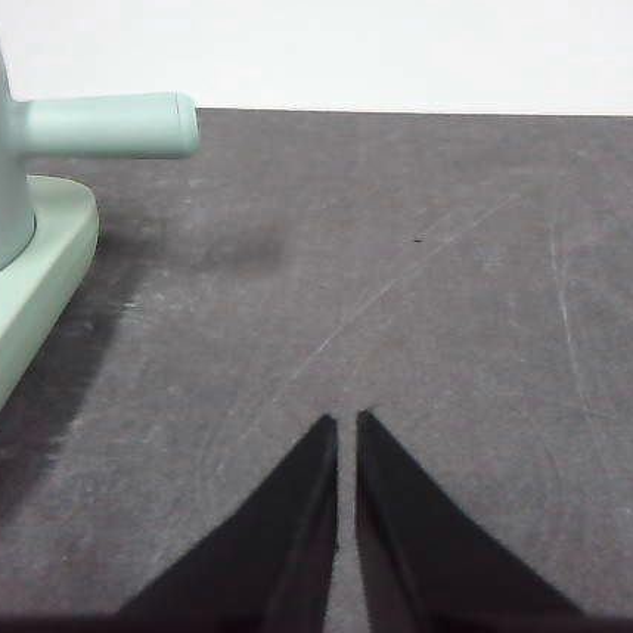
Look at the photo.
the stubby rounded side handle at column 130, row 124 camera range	31 cm
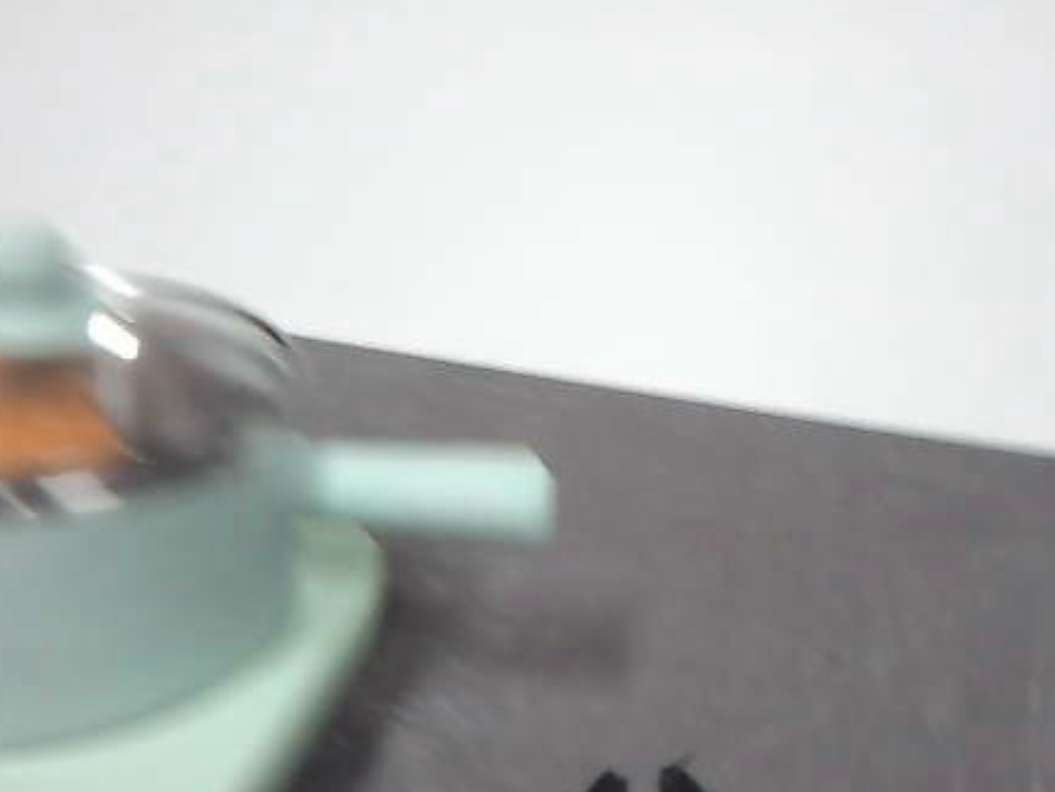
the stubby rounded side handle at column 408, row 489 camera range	36 cm
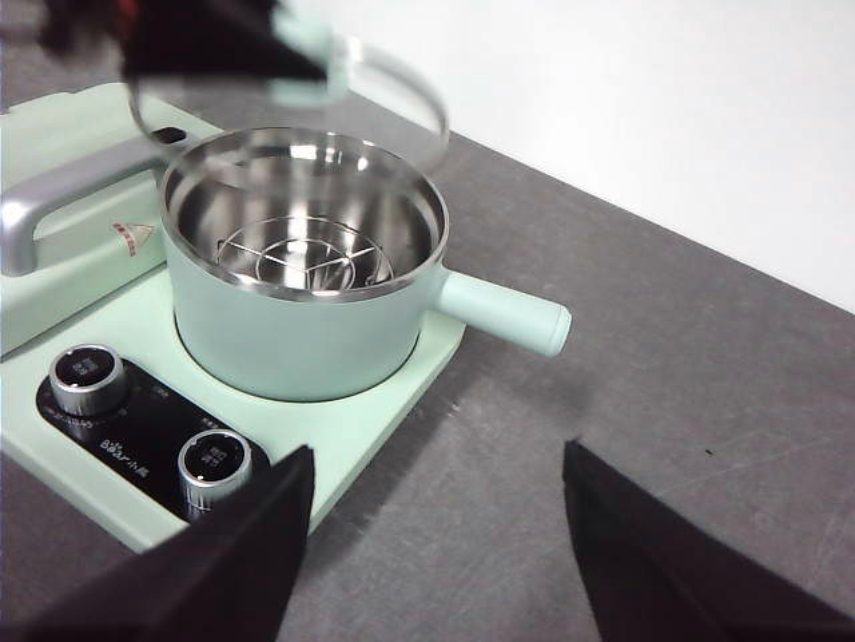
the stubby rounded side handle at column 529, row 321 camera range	34 cm
